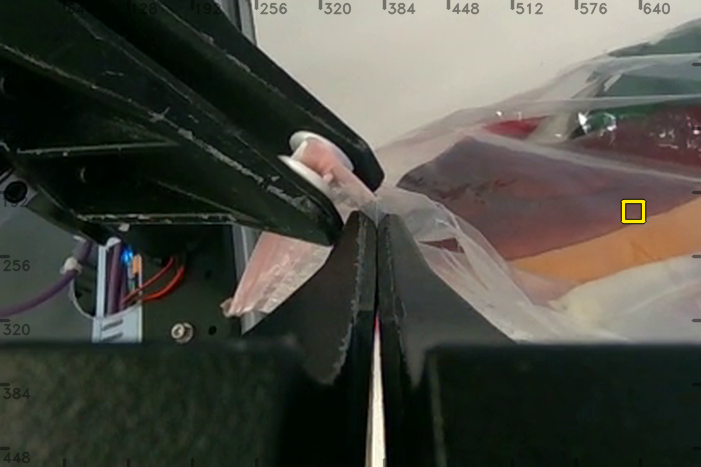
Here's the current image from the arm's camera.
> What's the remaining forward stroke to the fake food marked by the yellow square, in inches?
4.0 inches
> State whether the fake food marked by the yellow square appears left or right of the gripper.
Right
